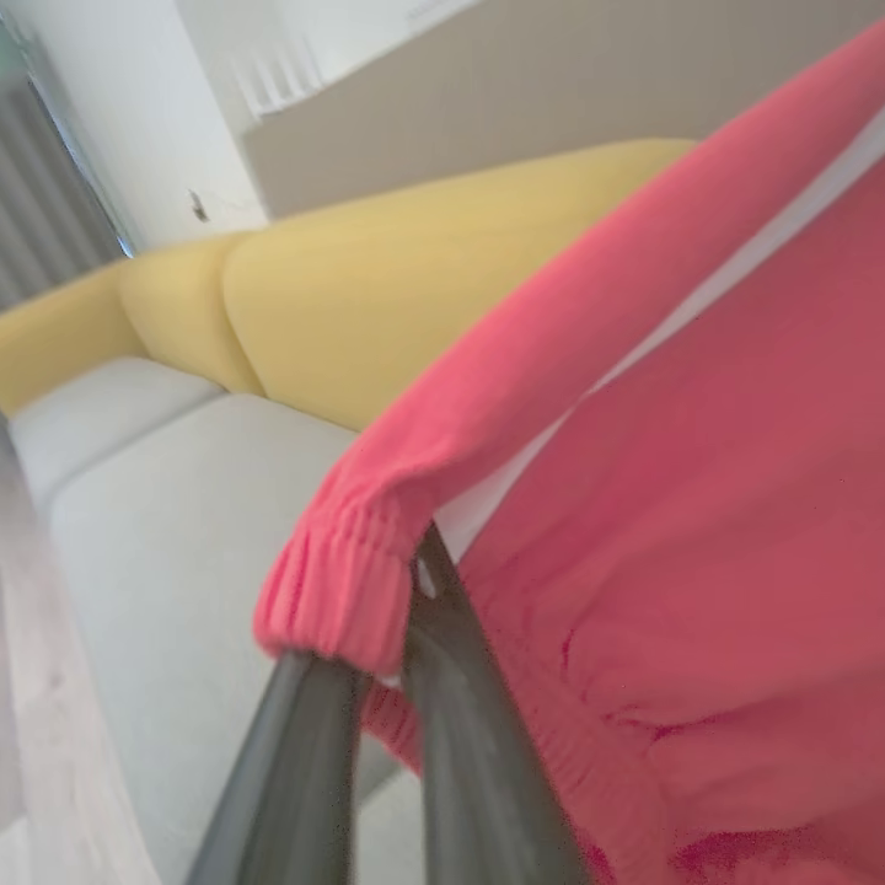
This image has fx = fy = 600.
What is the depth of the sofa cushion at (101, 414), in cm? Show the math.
True size ≈ 51.9 cm
Endpoints: (22, 469), (169, 369)
Size in the image = √((169 − 22)² + (469 − 369)²) = 178 px
Depth = focal length × true size ÷ size in the image = 600 × 51.9 ÷ 178 = 174.9 cm
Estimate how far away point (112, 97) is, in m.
2.146
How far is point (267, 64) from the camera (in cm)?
156.1
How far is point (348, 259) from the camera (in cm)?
93.1
